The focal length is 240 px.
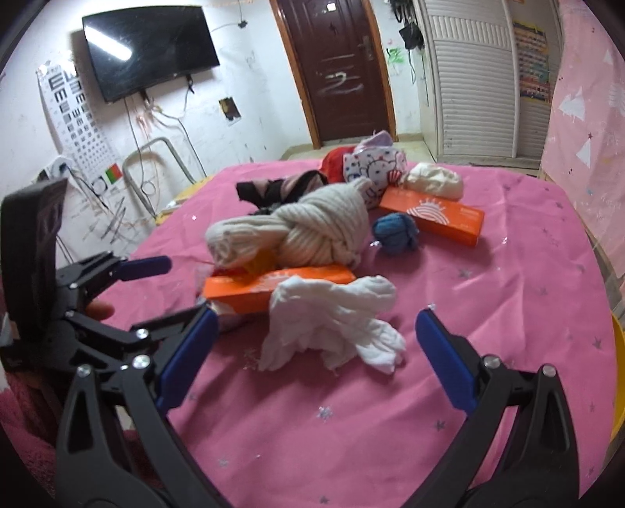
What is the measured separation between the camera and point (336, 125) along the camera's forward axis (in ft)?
7.55

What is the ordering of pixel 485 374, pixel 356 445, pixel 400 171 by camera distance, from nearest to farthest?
pixel 485 374 → pixel 356 445 → pixel 400 171

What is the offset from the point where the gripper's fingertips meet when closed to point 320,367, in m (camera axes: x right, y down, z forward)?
(0.001, 0.037, 0.004)

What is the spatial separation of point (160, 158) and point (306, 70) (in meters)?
1.76

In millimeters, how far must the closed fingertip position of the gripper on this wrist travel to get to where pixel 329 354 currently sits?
29

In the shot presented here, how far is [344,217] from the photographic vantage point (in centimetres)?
15.2

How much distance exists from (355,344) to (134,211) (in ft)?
3.73

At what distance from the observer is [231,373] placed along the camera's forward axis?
0.14 metres

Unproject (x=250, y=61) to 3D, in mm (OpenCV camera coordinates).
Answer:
(-617, -1727, 1700)

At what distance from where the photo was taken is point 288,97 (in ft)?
7.00

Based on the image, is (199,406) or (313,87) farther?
(313,87)

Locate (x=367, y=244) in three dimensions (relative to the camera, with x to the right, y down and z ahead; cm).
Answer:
(4.3, -0.1, 20.1)

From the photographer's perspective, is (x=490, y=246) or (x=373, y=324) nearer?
(x=373, y=324)

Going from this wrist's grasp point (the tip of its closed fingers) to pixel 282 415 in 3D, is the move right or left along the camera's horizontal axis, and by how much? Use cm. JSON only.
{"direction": "left", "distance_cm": 2.1}

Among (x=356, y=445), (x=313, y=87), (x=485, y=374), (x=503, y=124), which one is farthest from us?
(x=313, y=87)

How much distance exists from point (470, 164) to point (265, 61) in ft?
7.08

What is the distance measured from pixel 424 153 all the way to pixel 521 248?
6.924 feet

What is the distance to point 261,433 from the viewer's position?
106mm

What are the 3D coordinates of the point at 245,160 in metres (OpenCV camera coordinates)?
(-0.564, -0.681, 1.772)

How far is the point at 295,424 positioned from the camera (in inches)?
4.25

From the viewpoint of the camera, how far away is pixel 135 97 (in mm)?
741

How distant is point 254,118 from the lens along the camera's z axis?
6.104 ft

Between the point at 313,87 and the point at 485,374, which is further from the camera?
the point at 313,87

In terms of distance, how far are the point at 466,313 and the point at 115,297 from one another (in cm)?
37.9

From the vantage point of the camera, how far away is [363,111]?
6.983 ft

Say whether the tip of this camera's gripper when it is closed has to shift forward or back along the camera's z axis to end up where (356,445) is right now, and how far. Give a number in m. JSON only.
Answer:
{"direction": "back", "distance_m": 0.037}

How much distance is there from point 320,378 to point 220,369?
0.07m
